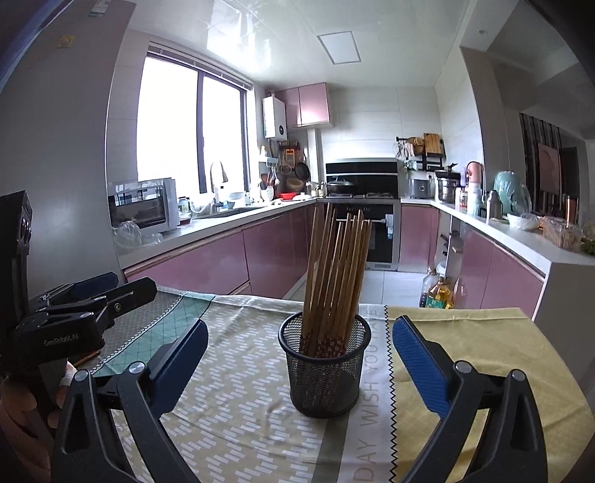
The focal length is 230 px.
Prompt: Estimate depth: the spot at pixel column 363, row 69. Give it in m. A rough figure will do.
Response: Somewhere near 1.8 m.

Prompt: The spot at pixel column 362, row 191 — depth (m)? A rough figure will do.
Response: The depth is 2.6 m.

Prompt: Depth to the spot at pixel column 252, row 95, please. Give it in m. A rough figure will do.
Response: Close to 2.1 m.

